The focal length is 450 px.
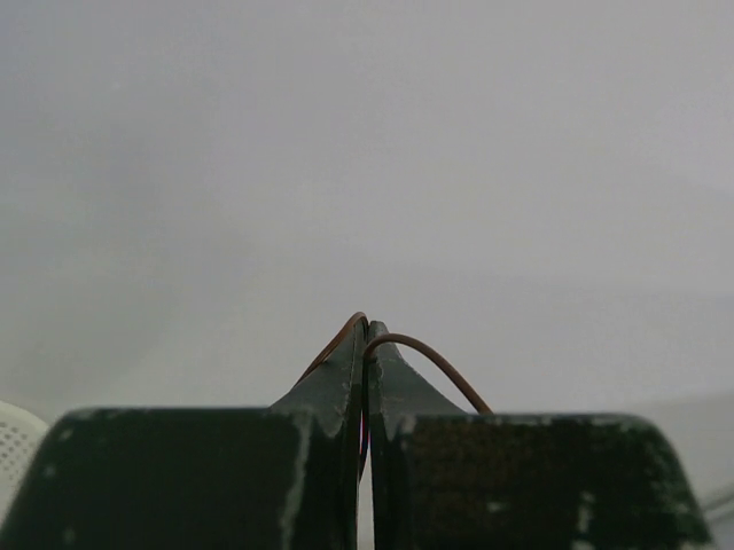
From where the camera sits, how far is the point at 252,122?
0.31 meters

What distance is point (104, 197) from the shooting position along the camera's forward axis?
1.086ft

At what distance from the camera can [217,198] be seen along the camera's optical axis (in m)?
0.34

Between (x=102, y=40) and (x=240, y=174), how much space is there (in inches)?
4.44

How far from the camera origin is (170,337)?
0.42m

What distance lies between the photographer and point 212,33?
0.27 metres

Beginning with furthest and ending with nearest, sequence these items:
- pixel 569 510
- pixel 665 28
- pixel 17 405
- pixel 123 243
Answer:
1. pixel 17 405
2. pixel 123 243
3. pixel 665 28
4. pixel 569 510

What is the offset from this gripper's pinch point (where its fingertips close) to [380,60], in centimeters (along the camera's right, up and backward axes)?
(0.8, 16.0, -14.1)

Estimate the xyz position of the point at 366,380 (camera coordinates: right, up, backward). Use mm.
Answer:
(-1, -22, -96)

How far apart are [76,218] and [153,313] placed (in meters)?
0.10

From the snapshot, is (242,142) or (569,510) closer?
(569,510)

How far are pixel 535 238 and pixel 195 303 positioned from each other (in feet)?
0.99

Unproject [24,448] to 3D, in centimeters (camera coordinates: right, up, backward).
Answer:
(-36.2, -17.8, -46.4)

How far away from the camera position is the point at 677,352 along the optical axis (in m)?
0.49

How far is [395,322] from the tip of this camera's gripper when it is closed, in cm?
27.9

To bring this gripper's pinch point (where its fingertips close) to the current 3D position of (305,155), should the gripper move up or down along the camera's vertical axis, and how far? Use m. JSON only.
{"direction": "up", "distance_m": 0.107}

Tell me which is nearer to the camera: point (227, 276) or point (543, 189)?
point (543, 189)

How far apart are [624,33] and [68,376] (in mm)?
556

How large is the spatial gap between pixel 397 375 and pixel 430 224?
280 mm

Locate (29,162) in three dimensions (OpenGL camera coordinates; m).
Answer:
(-0.240, 0.082, -0.311)

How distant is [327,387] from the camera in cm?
9.0

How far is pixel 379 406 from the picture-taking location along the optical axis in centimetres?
8.0

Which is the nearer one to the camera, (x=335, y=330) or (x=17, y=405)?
(x=335, y=330)

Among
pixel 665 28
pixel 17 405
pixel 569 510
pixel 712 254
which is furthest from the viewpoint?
pixel 17 405

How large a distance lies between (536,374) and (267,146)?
1.207 feet

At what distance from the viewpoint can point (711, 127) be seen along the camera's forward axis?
0.34m

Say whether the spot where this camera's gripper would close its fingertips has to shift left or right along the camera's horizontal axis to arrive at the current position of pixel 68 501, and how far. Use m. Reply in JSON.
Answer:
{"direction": "left", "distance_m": 0.019}
